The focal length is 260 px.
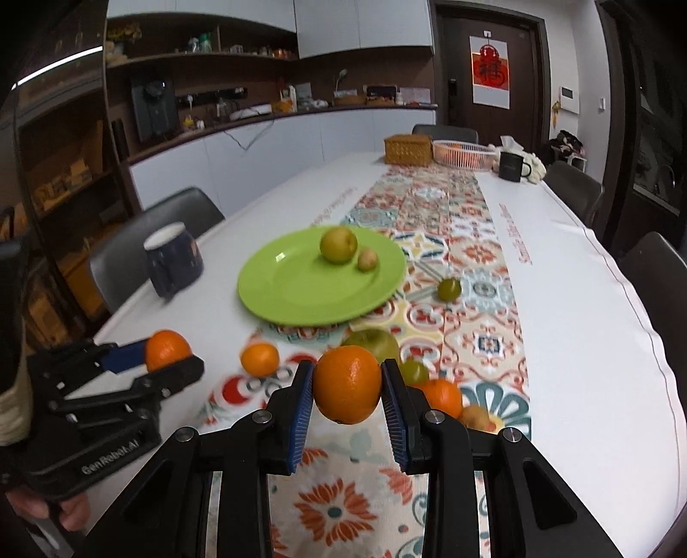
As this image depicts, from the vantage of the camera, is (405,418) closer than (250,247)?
Yes

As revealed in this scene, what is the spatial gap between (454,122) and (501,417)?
2.41 metres

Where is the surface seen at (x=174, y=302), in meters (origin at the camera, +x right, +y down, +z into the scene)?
(-0.263, 0.010, 0.341)

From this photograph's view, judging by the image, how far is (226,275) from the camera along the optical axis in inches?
14.98

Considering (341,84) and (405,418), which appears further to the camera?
(341,84)

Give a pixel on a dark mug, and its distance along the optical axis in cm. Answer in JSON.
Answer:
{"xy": [173, 259], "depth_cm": 32.8}

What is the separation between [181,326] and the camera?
297 millimetres

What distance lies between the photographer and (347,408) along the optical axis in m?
0.10

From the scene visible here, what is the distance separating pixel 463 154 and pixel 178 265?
90.9 cm

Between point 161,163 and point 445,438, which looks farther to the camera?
point 161,163

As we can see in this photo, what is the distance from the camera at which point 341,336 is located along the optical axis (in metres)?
0.27

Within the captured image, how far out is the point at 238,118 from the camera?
3.672 ft

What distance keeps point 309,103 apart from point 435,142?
142.9 cm

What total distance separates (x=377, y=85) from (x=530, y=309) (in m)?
2.19

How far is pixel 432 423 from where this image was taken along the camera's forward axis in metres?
0.07

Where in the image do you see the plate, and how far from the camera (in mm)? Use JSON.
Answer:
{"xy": [284, 292], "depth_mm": 324}

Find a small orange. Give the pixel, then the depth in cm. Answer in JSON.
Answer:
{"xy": [259, 359], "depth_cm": 22.1}

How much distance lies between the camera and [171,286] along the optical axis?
340mm

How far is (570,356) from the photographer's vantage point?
0.21 meters

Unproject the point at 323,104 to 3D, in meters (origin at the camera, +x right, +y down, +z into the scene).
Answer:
(-0.195, -1.568, 1.751)
